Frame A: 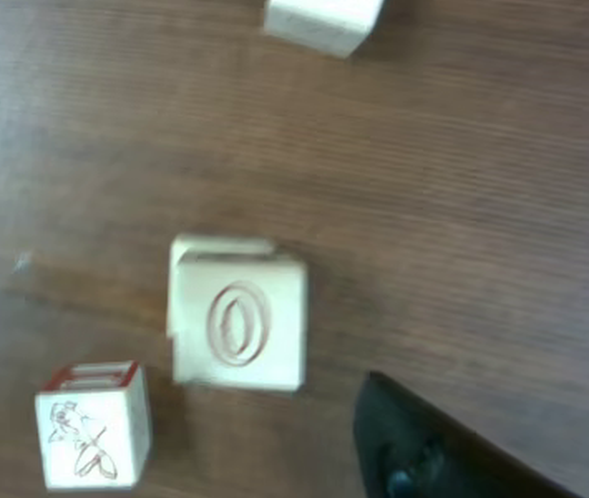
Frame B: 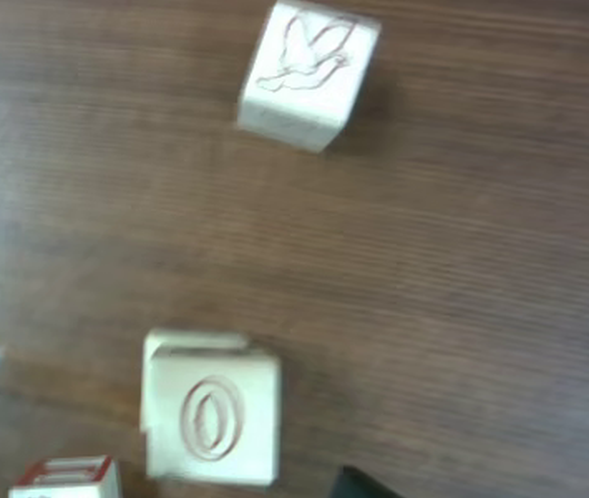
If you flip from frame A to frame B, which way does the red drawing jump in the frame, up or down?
down
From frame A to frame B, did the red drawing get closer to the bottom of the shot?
yes
